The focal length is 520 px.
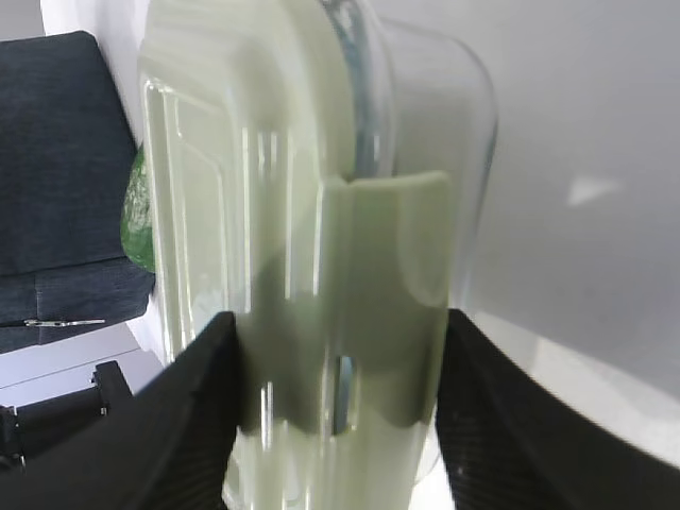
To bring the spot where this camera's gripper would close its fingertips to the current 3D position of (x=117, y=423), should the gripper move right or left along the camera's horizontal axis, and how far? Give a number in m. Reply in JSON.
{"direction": "left", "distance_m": 0.031}

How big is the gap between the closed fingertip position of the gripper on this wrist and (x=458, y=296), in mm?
38

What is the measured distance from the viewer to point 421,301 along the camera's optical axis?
88 mm

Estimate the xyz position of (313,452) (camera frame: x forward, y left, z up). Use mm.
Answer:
(94, 5, -39)

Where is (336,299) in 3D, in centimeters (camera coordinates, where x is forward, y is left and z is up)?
(8.2, 0.1, -1.0)

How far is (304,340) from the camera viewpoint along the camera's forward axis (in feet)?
0.287

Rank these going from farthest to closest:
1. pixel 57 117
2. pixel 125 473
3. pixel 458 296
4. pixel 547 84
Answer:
pixel 57 117 > pixel 458 296 > pixel 547 84 > pixel 125 473

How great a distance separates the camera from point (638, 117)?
0.093 m

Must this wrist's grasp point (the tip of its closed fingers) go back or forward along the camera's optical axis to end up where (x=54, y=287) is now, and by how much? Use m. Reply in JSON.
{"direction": "forward", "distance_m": 0.240}

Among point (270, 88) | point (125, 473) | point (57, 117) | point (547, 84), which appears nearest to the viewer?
point (125, 473)

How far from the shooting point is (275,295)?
0.092m

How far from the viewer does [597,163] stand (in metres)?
0.101

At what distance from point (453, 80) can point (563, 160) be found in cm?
3.0

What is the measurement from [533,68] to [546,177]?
2.3 centimetres

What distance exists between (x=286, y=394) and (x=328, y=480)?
0.017 meters

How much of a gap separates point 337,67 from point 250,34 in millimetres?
19

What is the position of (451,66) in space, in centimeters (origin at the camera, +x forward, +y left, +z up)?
(11.8, -2.4, 3.8)

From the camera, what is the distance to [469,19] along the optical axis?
4.70 inches

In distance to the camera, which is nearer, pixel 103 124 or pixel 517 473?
pixel 517 473

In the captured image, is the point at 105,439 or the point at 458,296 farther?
the point at 458,296

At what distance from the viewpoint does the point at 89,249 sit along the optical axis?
36.5 centimetres

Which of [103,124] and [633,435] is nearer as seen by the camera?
[633,435]

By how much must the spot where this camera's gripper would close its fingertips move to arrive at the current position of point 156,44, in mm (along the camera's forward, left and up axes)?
(5, 43, 72)

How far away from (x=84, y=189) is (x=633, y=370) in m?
0.363

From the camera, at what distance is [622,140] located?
0.316 feet

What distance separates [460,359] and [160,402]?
5.2 centimetres

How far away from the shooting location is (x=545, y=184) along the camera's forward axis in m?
0.111
